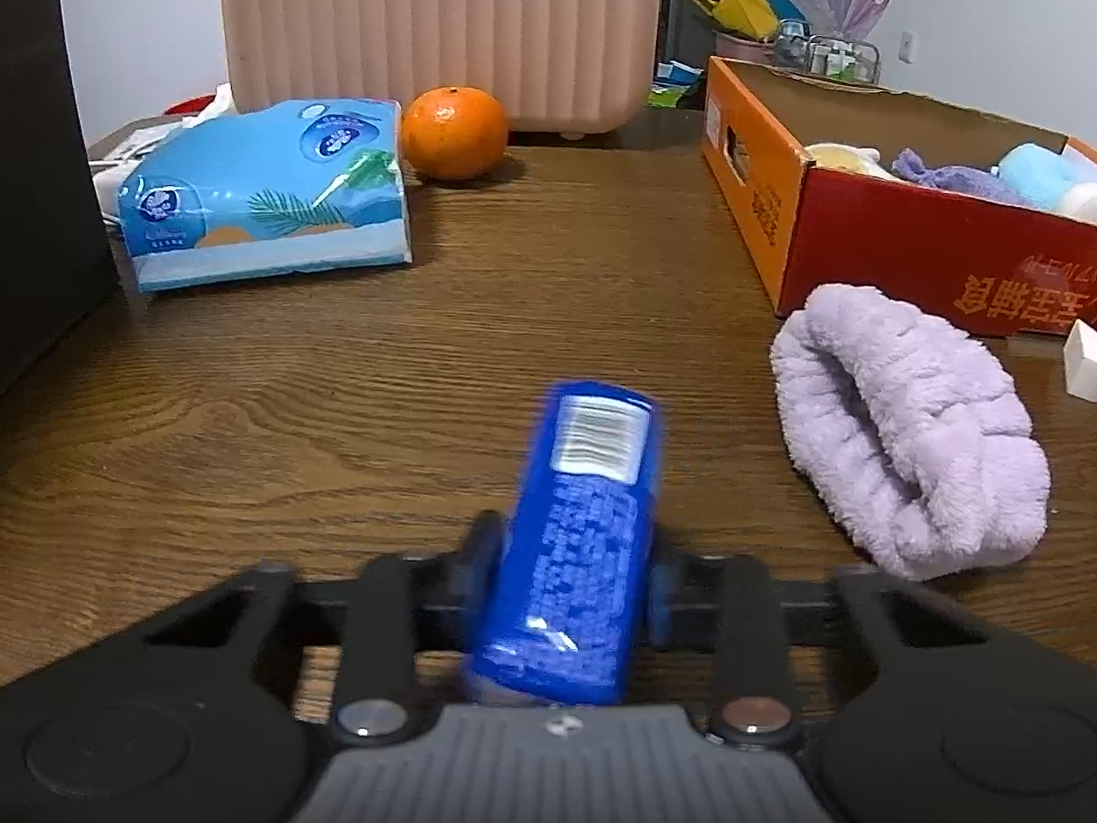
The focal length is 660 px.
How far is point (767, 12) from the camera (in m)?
2.23
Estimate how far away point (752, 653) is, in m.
0.07
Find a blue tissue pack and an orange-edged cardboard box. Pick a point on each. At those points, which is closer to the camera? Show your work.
Blue tissue pack: pixel (563, 611), depth ≈ 10.0 cm
Orange-edged cardboard box: pixel (1002, 270), depth ≈ 24.8 cm
Depths: 10.0 < 24.8
Closer to the camera: blue tissue pack
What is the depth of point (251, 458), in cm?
19.5
